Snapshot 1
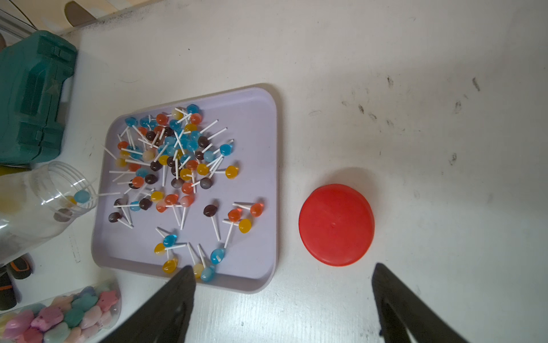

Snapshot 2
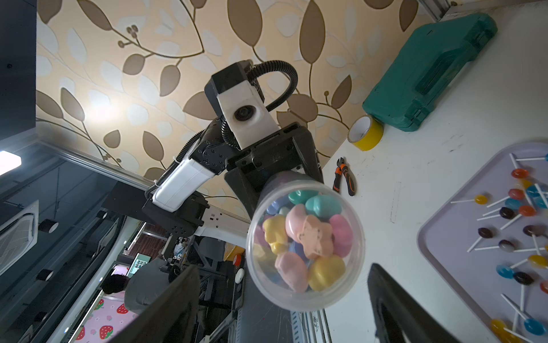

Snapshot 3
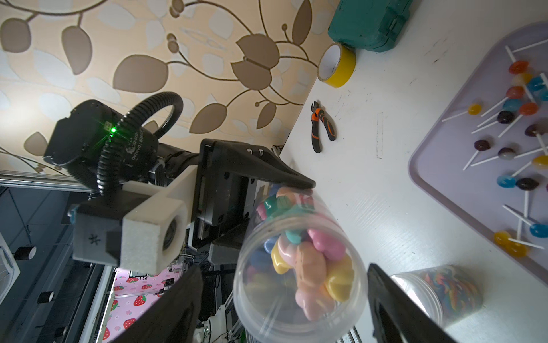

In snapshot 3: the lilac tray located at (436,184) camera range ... 29 centimeters.
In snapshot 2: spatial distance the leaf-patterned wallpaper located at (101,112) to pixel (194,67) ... 37 centimeters.
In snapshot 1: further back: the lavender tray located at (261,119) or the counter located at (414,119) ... The lavender tray.
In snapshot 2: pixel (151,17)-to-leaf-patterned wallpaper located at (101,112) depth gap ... 12 centimeters.
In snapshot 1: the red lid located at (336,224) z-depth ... 17 centimeters.
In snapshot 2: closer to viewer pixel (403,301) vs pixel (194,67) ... Pixel (403,301).
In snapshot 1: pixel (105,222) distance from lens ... 31 centimeters.
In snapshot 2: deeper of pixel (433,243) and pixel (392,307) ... Pixel (433,243).
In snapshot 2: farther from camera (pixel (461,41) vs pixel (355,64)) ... Pixel (355,64).
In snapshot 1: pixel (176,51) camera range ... 32 centimeters.
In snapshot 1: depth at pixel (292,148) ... 23 centimeters.
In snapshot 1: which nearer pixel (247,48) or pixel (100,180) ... Pixel (247,48).
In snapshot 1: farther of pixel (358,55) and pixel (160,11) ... Pixel (160,11).
